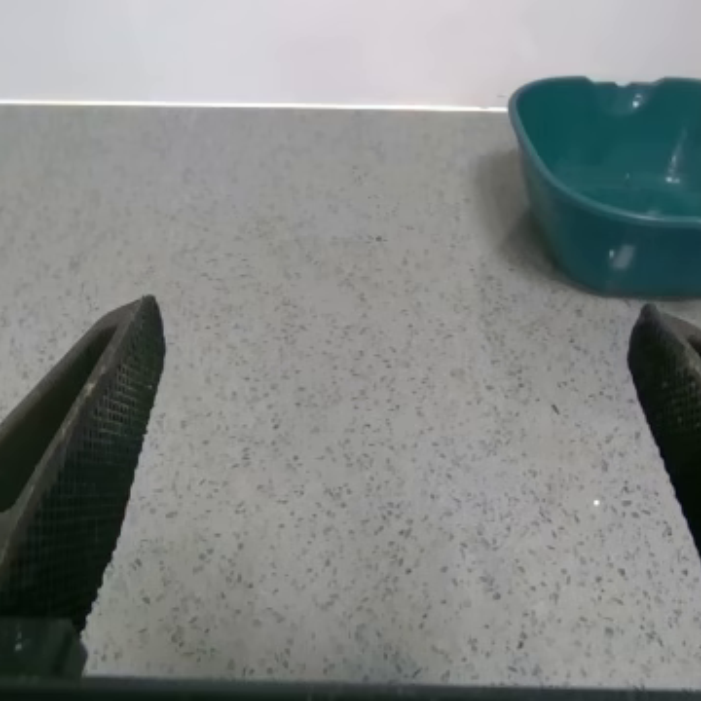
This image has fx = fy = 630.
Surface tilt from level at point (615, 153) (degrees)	66°
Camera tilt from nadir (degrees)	45°
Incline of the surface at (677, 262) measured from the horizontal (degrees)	71°
